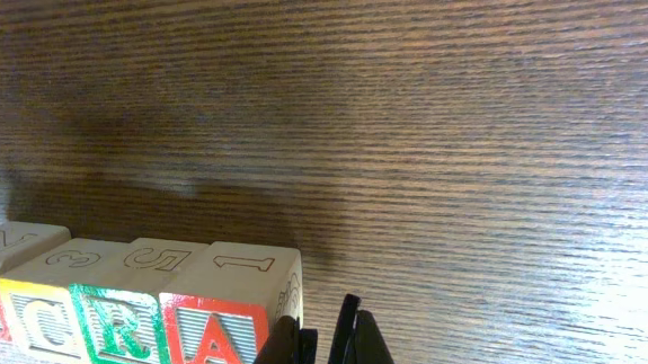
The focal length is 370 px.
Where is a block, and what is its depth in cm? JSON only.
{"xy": [34, 285], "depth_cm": 10.8}
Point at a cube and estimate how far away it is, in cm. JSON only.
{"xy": [227, 299], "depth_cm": 9.2}
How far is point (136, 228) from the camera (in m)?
0.130
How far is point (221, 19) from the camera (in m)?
0.098
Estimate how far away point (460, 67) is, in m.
0.087
